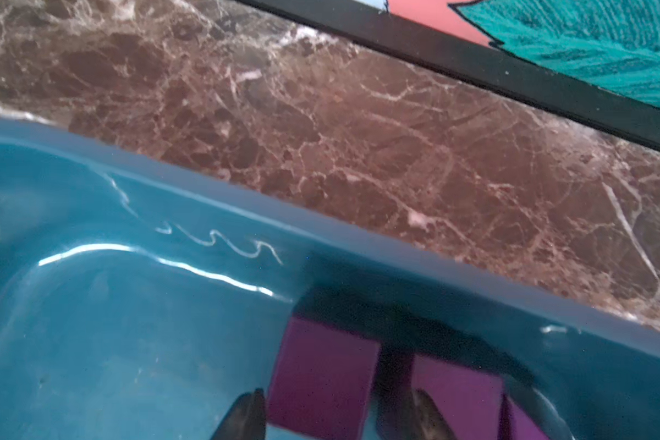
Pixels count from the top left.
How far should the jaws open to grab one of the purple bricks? My estimate is 3 centimeters.
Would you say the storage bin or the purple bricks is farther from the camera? That's the storage bin.
